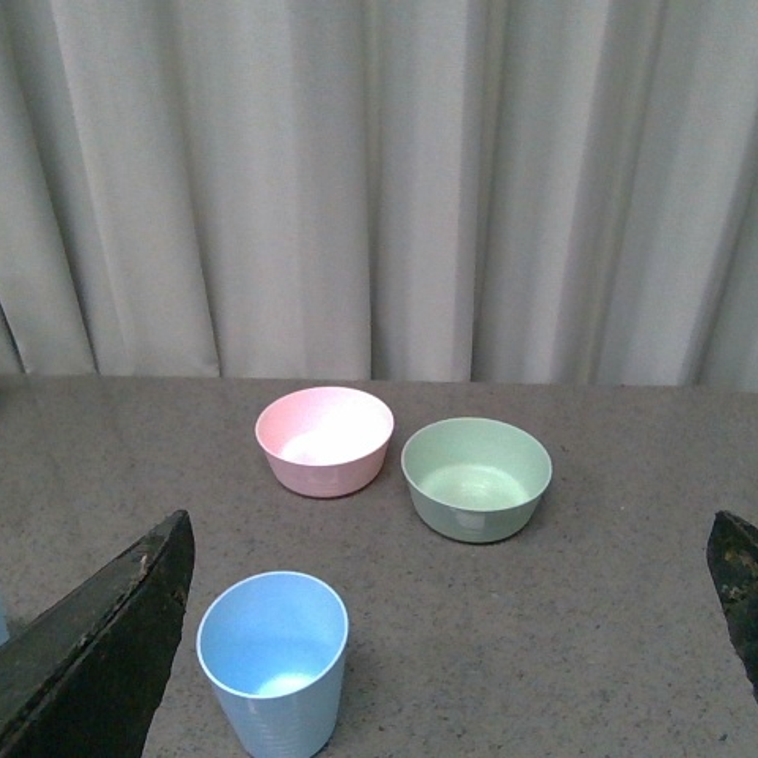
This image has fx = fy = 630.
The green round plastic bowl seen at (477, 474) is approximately 4 inches in width.
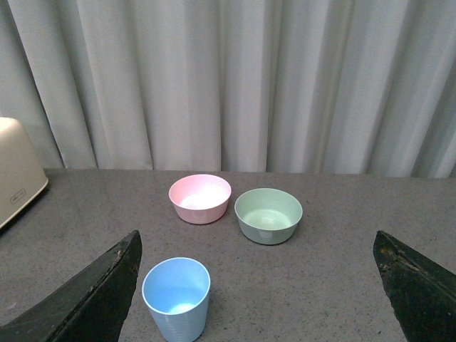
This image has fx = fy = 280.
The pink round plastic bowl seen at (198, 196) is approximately 4 inches in width.
